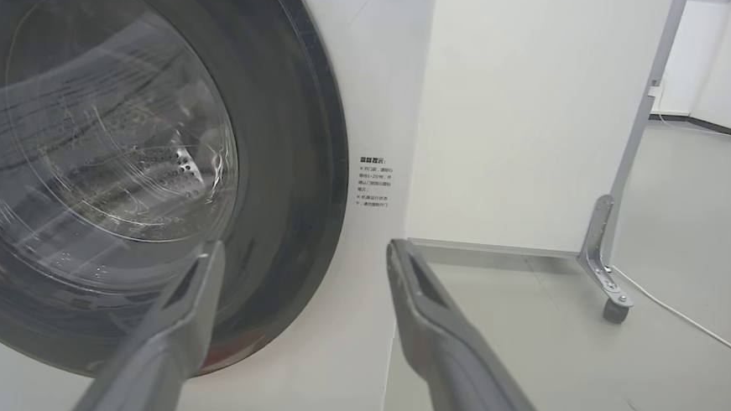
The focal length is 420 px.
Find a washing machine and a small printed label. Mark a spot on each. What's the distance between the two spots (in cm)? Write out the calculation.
Washing machine: at (112, 83), depth: about 38.4 cm
Small printed label: at (373, 171), depth: about 37.1 cm
Gap across the image: about 25.6 cm
Depth gap = 38.4 - 37.1 = 1.3 cm
Distance = sqrt(gap across the image^2 + depth gap^2) = sqrt(25.6^2 + 1.3^2) = 25.6 cm
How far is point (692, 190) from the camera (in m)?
1.65
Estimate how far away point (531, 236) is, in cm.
100.9
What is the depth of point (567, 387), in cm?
74.2
